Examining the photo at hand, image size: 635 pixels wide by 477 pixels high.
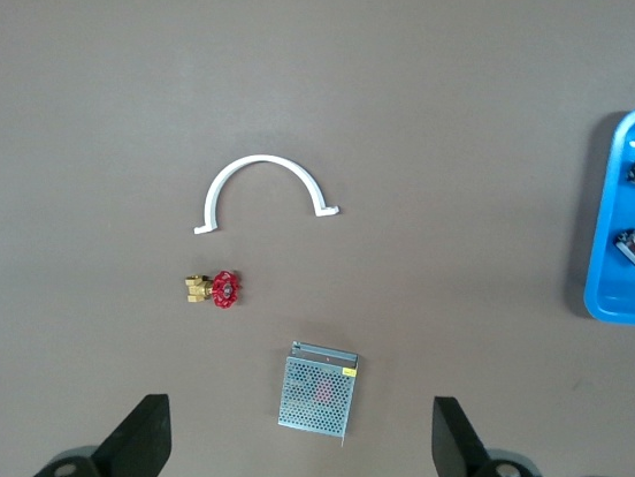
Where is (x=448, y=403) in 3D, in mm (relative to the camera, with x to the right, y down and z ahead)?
(41, 52, 138)

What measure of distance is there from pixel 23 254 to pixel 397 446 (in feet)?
2.11

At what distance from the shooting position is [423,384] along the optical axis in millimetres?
634

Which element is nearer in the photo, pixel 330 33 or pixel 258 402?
pixel 330 33

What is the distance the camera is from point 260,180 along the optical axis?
2.026 ft

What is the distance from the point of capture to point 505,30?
539 millimetres

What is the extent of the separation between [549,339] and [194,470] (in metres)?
0.59

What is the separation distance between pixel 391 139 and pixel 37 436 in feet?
2.48

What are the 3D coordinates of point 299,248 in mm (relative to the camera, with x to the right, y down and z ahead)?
(-25, 14, 626)

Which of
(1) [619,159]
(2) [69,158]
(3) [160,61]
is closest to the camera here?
(1) [619,159]

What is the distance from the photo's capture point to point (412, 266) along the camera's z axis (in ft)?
1.99

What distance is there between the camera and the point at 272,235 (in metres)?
0.63

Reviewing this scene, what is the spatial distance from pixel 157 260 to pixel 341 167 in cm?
30.4

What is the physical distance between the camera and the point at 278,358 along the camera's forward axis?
2.170 feet

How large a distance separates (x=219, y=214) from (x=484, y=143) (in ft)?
1.21

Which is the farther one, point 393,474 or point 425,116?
point 393,474

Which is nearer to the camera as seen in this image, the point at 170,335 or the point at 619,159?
the point at 619,159

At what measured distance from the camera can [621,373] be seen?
590 mm

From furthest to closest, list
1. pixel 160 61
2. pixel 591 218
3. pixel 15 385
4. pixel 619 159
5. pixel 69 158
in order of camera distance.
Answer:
pixel 15 385 > pixel 69 158 > pixel 160 61 > pixel 591 218 > pixel 619 159

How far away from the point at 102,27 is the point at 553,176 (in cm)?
62.7

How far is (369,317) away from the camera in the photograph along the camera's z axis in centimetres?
62.9

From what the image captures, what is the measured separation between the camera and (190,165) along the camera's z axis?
62.9cm

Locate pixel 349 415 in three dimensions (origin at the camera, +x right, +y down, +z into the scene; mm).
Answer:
(48, 266, 660)
